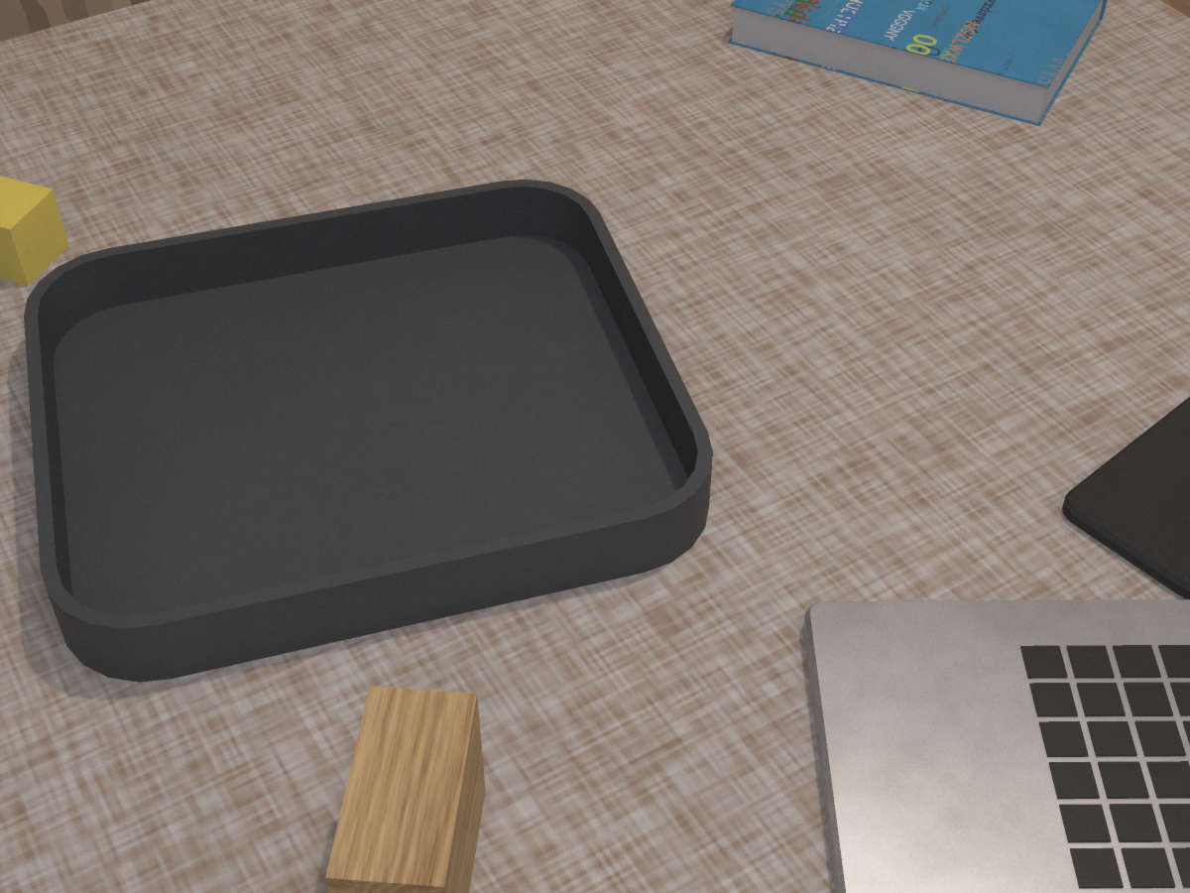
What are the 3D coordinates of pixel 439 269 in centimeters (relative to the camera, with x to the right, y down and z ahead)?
(-8.3, -9.4, 86.1)

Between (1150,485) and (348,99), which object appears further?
(348,99)

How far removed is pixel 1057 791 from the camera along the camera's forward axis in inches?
24.32

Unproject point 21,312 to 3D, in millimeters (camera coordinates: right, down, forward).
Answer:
(-298, -70, 841)

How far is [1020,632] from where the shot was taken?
0.674 m

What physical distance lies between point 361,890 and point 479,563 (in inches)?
6.78

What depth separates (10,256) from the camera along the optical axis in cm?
84.4

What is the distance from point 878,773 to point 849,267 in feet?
1.080

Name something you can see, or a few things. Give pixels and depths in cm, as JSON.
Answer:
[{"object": "block", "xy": [412, 796], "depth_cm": 55.9}]

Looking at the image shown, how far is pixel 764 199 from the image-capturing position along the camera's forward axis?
35.81 inches

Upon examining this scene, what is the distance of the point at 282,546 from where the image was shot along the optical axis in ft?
2.364

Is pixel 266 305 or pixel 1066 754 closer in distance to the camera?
pixel 1066 754

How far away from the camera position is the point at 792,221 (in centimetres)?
89.5

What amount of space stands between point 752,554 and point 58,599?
0.296 metres

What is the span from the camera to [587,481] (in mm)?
749

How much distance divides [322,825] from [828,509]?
26.9cm

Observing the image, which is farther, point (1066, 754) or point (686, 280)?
point (686, 280)

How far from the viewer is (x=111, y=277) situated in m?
0.826
